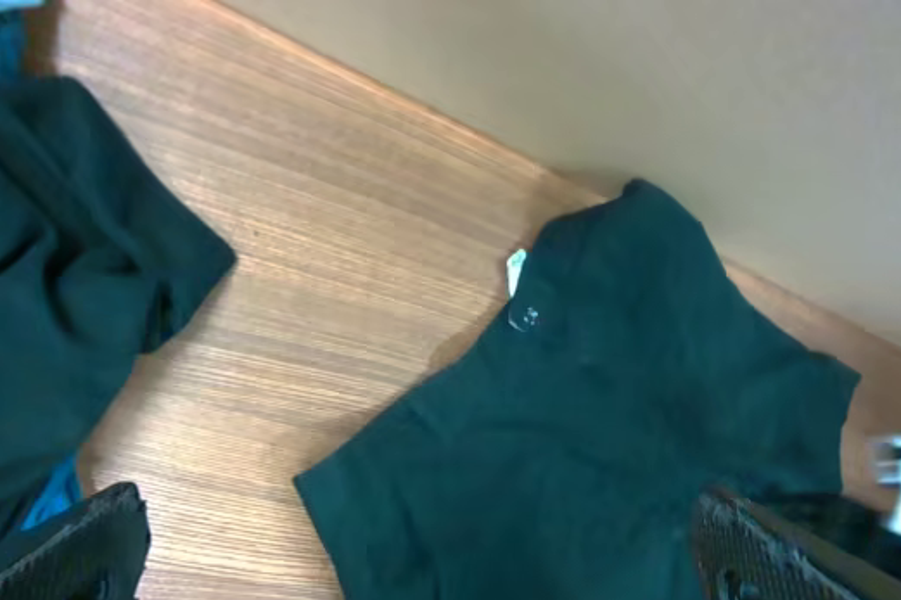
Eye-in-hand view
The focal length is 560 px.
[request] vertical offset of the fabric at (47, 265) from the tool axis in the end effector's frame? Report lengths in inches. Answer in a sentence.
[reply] The up/down move of the end effector in its own frame that lines it up with the fabric at (47, 265) is 1.1 in down.
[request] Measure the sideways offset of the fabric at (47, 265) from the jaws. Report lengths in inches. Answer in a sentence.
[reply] The side-to-side move that centers the gripper on the fabric at (47, 265) is 7.3 in to the left.
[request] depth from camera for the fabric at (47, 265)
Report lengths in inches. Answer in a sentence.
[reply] The fabric at (47, 265) sits 10.9 in from the camera.
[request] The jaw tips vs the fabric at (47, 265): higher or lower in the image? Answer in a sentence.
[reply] The jaw tips are lower in the image.
